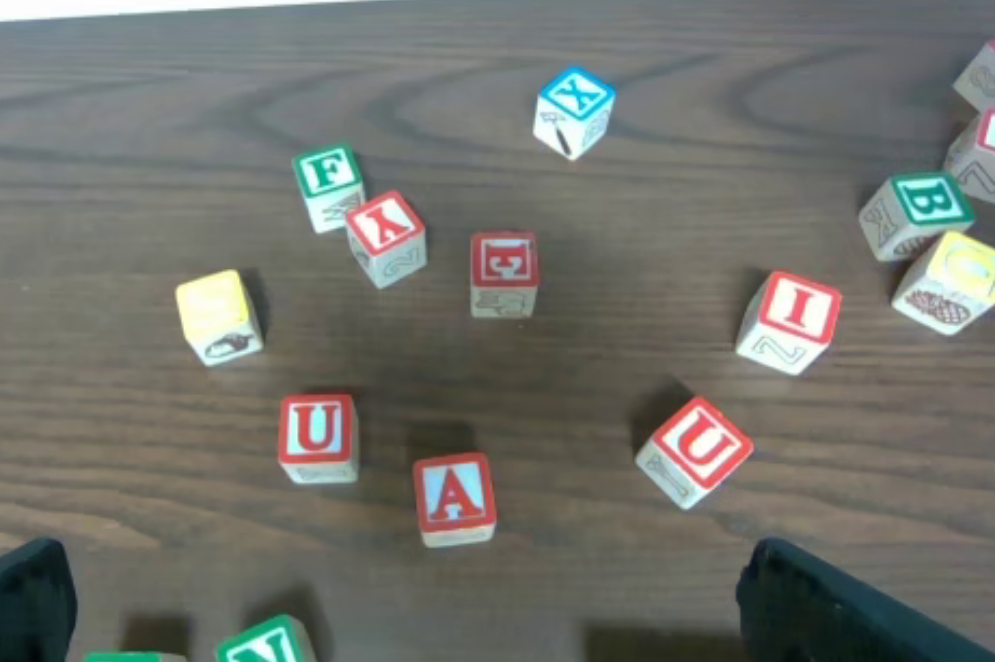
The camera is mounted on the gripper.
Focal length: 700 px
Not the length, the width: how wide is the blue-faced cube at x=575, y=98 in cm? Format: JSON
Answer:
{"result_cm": 4.2}
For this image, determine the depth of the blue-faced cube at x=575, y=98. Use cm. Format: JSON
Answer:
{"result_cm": 37.1}
